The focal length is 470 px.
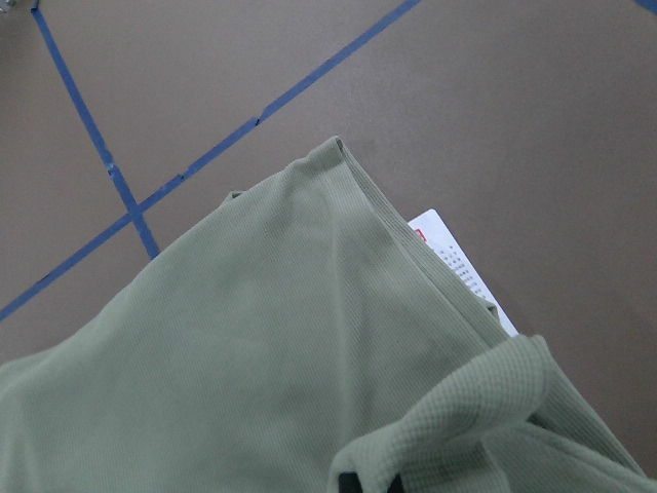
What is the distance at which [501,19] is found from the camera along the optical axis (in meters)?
0.36

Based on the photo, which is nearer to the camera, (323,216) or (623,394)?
(623,394)

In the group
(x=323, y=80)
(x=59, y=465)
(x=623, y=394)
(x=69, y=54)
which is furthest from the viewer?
(x=69, y=54)

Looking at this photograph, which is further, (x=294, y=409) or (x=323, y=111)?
(x=323, y=111)

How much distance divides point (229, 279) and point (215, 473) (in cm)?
12.6

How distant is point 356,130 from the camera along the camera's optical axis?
360 mm

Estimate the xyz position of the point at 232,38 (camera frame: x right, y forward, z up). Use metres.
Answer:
(-0.090, 0.437, 0.190)

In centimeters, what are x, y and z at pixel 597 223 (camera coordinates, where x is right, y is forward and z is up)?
(16.1, 28.5, 1.3)

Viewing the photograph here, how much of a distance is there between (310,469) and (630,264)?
22.0cm

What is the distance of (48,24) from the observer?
53.6 centimetres

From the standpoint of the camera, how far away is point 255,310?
0.33 metres

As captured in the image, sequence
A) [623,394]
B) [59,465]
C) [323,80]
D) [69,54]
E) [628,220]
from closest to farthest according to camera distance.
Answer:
[623,394] < [628,220] < [59,465] < [323,80] < [69,54]

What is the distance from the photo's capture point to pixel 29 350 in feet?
1.22

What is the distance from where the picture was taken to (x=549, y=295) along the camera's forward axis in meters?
0.28

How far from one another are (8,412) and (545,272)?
0.39 m

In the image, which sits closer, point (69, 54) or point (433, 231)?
point (433, 231)

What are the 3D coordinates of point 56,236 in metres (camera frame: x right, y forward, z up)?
(-0.234, 0.407, 0.007)

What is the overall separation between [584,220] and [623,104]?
0.09m

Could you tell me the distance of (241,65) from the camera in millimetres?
420

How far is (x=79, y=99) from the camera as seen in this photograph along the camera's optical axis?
18.48 inches

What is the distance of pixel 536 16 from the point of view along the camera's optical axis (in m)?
0.35

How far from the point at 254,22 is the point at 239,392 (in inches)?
12.92

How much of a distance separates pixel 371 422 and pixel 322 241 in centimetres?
12.2
